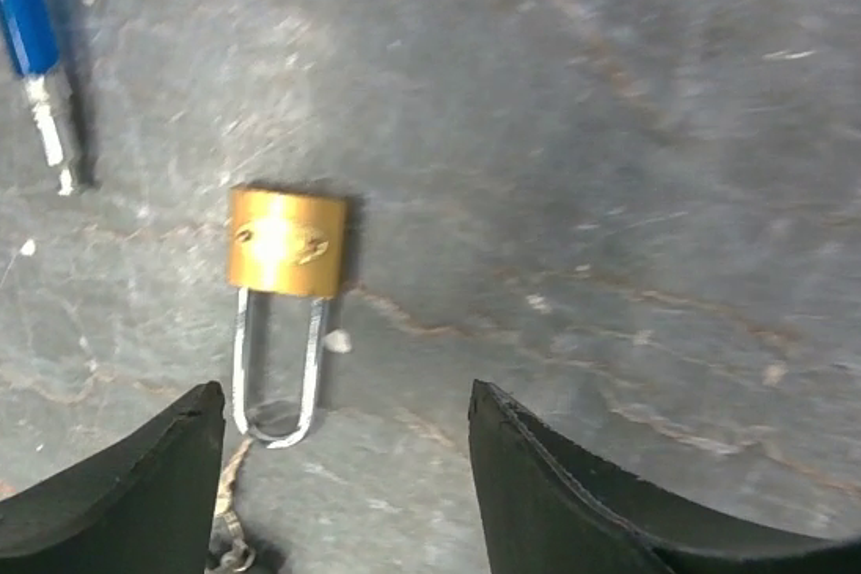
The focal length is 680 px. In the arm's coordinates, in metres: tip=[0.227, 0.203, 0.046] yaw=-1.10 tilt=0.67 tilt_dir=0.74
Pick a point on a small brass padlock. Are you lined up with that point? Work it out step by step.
Small brass padlock: pixel (288, 225)
Where the gripper would land if lowered vertically: (378, 347)
Offset right in the picture ≈ -0.021 m
Offset up in the picture ≈ 0.034 m
Picture right, in the arm's axes = (cos(yaw), sin(yaw)) = (cos(-1.10), sin(-1.10)) = (0.454, -0.891)
Picture up, in the arm's axes = (-sin(yaw), cos(yaw)) = (0.891, 0.454)
Move = offset right * picture right + offset up * picture up = -0.021 * (0.454, -0.891) + 0.034 * (0.891, 0.454) = (0.021, 0.034) m
Target = tip + move = (0.227, 0.203) + (0.021, 0.034) = (0.248, 0.237) m
Length of the move = sqrt(0.021^2 + 0.034^2) = 0.040 m
Lined up (within 0.02 m)? 0.040 >= 0.02, so no
